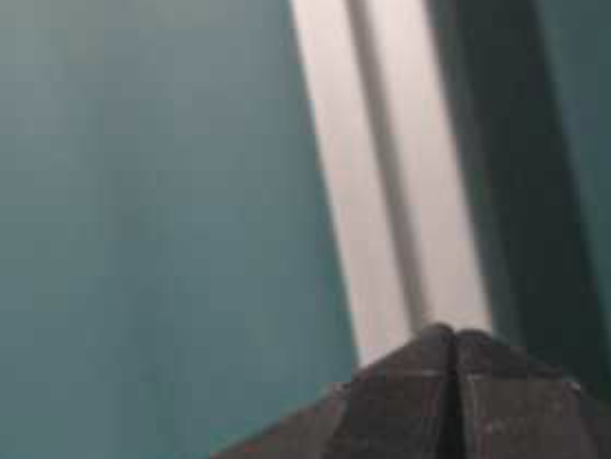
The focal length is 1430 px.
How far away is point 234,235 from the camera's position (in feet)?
1.194

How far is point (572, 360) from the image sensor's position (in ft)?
1.118

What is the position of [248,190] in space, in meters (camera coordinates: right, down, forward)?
(-0.014, -0.010, 0.365)

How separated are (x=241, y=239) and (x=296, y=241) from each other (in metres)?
0.014

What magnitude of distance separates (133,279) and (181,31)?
6.4cm

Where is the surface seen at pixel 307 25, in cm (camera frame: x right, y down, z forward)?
(0.1, -4.6, 32.5)

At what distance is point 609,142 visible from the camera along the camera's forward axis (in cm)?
34.6

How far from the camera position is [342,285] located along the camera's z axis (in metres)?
0.356

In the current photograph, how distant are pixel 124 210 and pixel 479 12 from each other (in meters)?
0.103

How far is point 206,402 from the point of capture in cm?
35.9

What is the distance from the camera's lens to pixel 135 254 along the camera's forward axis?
1.210 feet

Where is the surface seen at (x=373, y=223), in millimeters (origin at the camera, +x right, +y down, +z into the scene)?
(15, -1, 308)

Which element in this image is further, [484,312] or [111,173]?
[111,173]

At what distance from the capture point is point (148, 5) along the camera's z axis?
0.377m

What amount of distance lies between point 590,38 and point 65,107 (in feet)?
0.443

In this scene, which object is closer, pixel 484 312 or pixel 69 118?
pixel 484 312

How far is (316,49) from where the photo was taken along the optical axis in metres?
0.322

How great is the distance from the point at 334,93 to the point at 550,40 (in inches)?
2.63

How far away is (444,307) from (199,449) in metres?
0.086

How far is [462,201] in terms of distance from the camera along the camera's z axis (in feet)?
1.005
